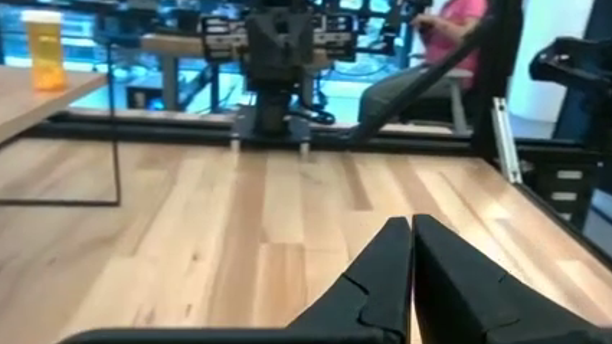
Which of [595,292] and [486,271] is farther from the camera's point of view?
[595,292]

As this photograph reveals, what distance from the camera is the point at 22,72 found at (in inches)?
18.19

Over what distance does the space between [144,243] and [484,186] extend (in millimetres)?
456

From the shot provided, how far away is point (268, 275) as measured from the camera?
1.410 feet

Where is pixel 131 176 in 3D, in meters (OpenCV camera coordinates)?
(-0.217, 0.005, 0.621)

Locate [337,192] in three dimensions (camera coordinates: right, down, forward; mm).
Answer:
(43, 26, 611)

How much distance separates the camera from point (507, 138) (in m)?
0.71

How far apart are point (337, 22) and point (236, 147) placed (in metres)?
0.26

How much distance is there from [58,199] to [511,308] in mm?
572

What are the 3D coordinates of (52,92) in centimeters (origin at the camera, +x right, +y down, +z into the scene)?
(-20.0, -6.4, 39.6)

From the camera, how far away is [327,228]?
1.694 ft

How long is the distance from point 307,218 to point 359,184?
0.417 ft

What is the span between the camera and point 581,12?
320.1 cm

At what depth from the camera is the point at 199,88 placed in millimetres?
2841

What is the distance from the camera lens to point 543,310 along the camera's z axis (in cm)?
6.0

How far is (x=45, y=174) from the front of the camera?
24.04 inches

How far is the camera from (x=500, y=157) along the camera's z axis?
0.72 metres

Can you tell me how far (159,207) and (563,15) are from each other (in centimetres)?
369.9

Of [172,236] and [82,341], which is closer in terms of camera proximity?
[82,341]

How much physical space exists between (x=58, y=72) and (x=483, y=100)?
604mm

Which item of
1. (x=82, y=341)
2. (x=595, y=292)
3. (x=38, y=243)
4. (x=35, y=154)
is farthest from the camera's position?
(x=35, y=154)

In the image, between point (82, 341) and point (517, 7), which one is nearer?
point (82, 341)

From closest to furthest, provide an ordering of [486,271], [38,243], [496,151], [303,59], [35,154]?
1. [486,271]
2. [38,243]
3. [303,59]
4. [35,154]
5. [496,151]
